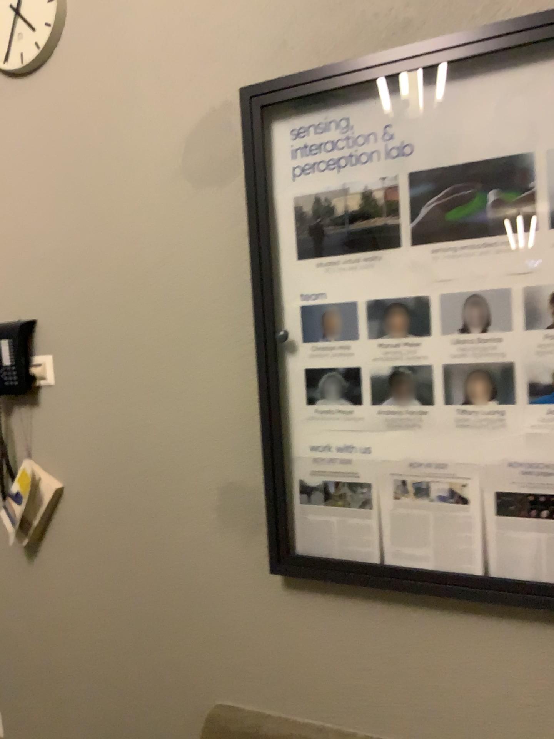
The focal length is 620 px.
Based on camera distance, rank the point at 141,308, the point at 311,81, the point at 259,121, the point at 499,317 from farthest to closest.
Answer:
the point at 141,308 > the point at 259,121 > the point at 311,81 > the point at 499,317

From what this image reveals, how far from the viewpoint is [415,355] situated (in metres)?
1.32

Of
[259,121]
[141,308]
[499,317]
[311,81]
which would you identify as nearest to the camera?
[499,317]

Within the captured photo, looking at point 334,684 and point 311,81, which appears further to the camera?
point 334,684

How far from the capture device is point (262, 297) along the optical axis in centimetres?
147

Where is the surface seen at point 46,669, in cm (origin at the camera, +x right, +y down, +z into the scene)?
(-70, 94, 190)

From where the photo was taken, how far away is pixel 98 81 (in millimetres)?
1652

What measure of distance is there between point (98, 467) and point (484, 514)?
1047 mm

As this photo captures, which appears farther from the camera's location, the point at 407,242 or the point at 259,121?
the point at 259,121

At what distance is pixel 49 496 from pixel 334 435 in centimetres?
94

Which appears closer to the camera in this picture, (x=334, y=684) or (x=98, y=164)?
(x=334, y=684)

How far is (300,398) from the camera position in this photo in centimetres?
144

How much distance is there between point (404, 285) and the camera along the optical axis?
1.32 m

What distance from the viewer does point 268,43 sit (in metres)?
1.43

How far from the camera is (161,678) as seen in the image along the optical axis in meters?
1.70

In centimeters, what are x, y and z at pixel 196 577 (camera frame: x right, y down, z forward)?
(-21, 57, 163)

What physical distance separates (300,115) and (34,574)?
1.53 metres

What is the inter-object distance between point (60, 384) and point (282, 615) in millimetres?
890

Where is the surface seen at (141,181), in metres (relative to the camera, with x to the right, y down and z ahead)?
(-0.35, -0.47, 1.61)

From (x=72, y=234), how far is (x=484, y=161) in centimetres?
111

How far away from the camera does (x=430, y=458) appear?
132 cm

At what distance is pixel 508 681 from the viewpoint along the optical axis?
1290 millimetres

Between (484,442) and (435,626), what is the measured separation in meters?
0.43
